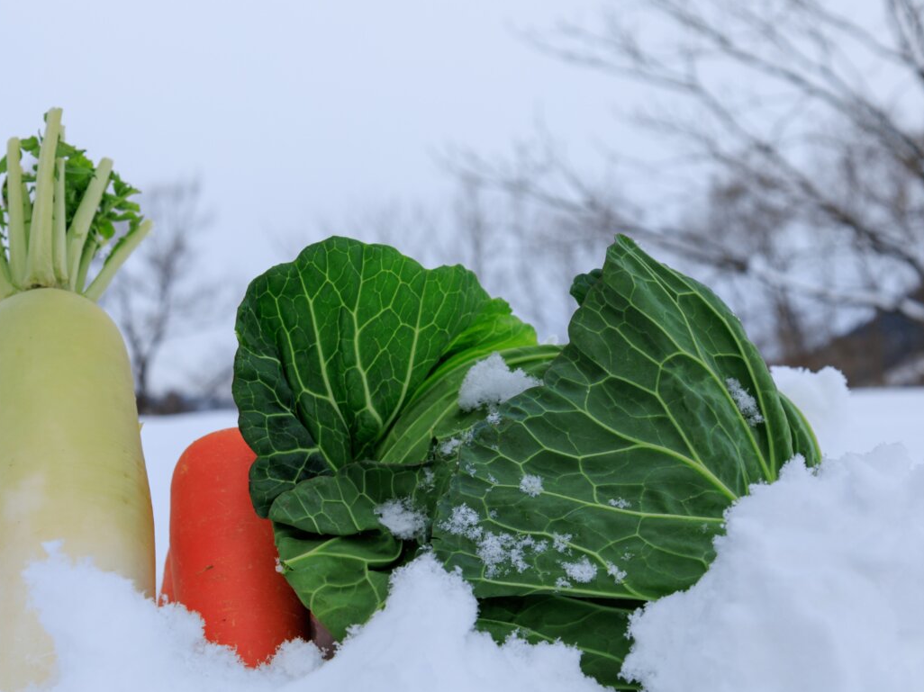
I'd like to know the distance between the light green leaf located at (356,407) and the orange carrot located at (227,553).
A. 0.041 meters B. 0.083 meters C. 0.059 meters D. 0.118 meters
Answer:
B
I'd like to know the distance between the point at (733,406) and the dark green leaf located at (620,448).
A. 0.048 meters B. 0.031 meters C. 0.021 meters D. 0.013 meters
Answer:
A
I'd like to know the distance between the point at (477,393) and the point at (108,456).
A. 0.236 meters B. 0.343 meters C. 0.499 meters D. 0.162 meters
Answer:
D
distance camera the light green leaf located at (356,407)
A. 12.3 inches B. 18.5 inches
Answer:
B
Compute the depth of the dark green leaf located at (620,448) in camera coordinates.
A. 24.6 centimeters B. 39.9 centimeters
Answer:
B
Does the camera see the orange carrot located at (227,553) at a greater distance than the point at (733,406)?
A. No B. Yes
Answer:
B
